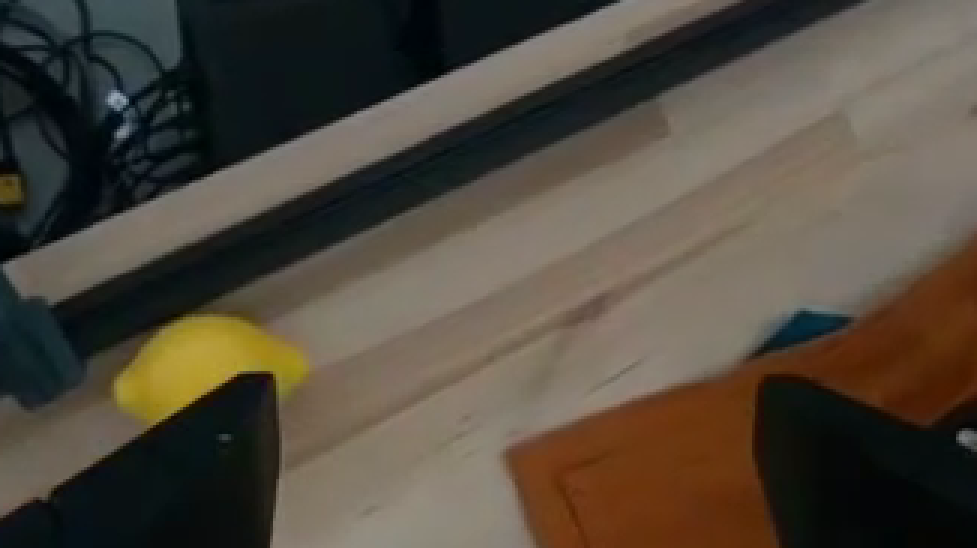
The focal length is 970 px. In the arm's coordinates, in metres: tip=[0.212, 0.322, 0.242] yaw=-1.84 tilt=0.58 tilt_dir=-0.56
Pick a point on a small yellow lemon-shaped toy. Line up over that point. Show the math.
Small yellow lemon-shaped toy: at (205, 351)
Going straight down, the gripper lands at: (342, 454)
Error right in the image ≈ -0.047 m
Error up in the image ≈ 0.032 m
Image right, in the arm's axes = (cos(yaw), sin(yaw)) = (cos(-1.84), sin(-1.84)) = (-0.266, -0.964)
Image up, in the arm's axes = (-sin(yaw), cos(yaw)) = (0.964, -0.266)
Move = error right × image right + error up × image up = -0.047 × (-0.266, -0.964) + 0.032 × (0.964, -0.266) = (0.043, 0.037) m
Target = tip + move = (0.212, 0.322) + (0.043, 0.037) = (0.255, 0.359) m
Distance to move = √(0.043² + 0.037²) = 0.057 m
Lined up already (within 0.02 m)? 0.057 ≥ 0.02, so no
